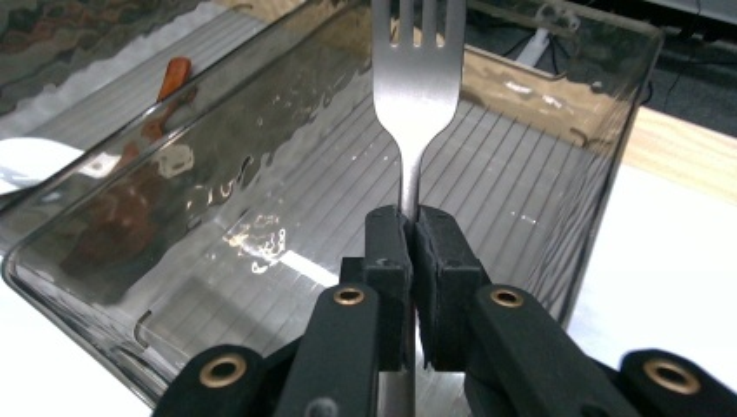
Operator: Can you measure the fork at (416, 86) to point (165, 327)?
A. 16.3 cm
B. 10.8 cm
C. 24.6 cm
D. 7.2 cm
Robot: A
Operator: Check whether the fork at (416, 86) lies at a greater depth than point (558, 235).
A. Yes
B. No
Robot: B
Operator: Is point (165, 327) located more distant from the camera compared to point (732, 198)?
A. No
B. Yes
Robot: A
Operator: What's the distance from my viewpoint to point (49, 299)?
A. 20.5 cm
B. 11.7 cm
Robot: B
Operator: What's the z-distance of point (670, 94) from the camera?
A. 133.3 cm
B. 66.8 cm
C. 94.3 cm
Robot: A
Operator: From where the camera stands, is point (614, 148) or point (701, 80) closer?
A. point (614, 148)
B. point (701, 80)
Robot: A
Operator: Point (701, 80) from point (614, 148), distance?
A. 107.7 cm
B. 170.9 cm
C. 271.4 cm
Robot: B
